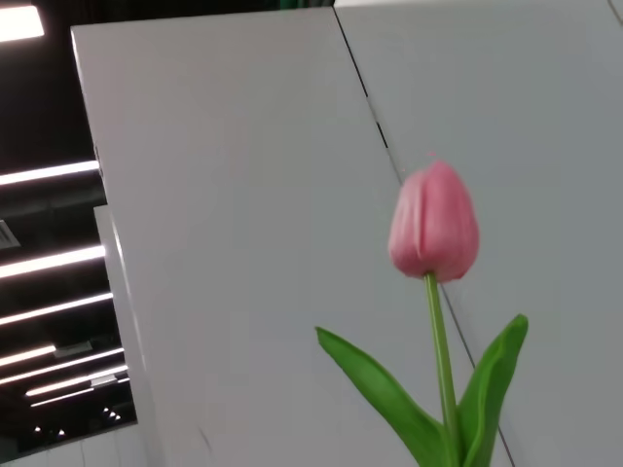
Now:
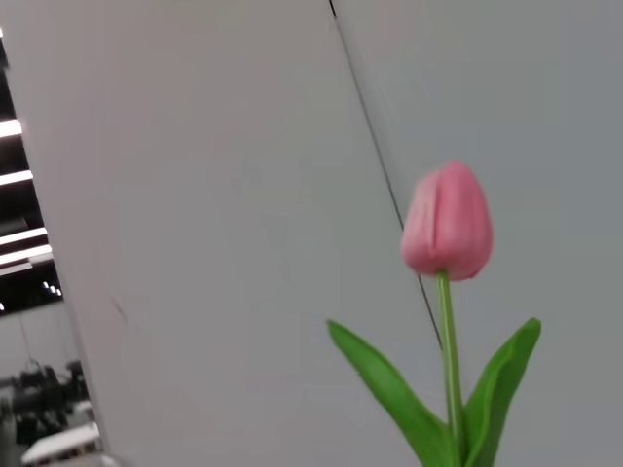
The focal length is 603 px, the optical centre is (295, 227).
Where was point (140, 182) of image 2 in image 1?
[219, 310]
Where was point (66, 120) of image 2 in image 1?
[157, 256]
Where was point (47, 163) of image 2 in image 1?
[139, 295]
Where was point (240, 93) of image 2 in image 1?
[307, 228]
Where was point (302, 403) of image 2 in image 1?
out of view
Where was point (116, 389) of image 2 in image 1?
out of view
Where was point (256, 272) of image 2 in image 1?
[325, 395]
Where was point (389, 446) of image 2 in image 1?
out of view
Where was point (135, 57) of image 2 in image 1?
[217, 201]
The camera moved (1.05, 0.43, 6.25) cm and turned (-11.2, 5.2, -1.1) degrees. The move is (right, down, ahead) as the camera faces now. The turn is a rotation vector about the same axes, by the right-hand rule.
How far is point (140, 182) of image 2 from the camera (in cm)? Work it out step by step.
Match in image 1: (219, 310)
Lens distortion: small
With the camera's turn undone = (219, 310) rotated by (11.2, -5.2, 1.1) degrees = (163, 190)
Disparity in x = 163 - 140 = 23 px
Pixels from centre = 163 - 295 = -132 px
Depth = (focal length · move right - pixels from centre · move ahead) / disparity = (603 · 1.05 - (-132) · 6.25) / 23 = (633.15 - (-825)) / 23 = 1458.15 / 23 = 63.4 cm
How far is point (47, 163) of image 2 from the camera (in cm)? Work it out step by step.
Match in image 1: (139, 295)
Lens distortion: small
With the camera's turn undone = (139, 295) rotated by (11.2, -5.2, 1.1) degrees = (79, 173)
Disparity in x = 79 - 47 = 32 px
Pixels from centre = 79 - 295 = -216 px
Depth = (focal length · move right - pixels from centre · move ahead) / disparity = (603 · 1.05 - (-216) · 6.25) / 32 = (633.15 - (-1350)) / 32 = 1983.15 / 32 = 62.0 cm
